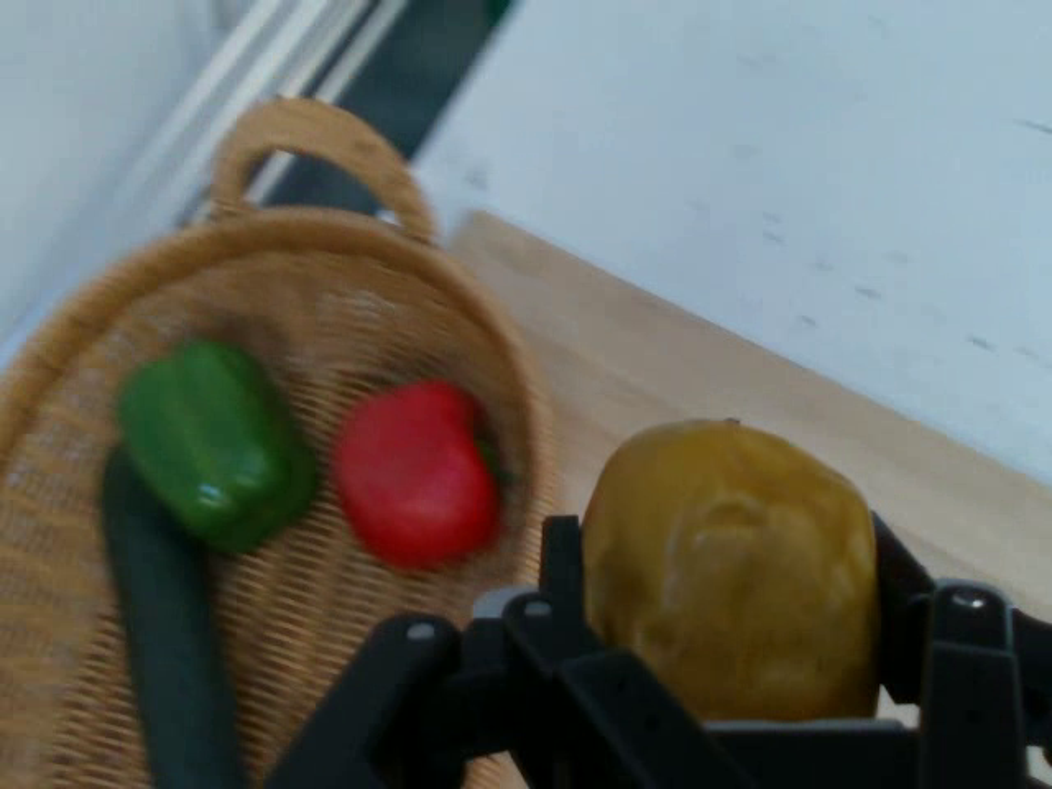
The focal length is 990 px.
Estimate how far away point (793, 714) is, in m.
0.144
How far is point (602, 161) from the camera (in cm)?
53.8
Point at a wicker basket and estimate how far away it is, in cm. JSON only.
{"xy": [314, 138], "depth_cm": 41.3}
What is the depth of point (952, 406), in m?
0.440
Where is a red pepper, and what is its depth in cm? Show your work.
Position in the image: (415, 470)
Edge pixels: (395, 388), (436, 567)
Span in pixels = √((436 − 395)² + (567 − 388)²) = 184 px
Actual span ≈ 7.6 cm
Depth = focal length × actual span ÷ span in pixels = 990 × 7.6 ÷ 184 = 40.9 cm
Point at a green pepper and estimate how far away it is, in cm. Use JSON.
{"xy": [216, 441], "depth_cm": 43.4}
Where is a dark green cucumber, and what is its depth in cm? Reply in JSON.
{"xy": [156, 643], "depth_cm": 42.8}
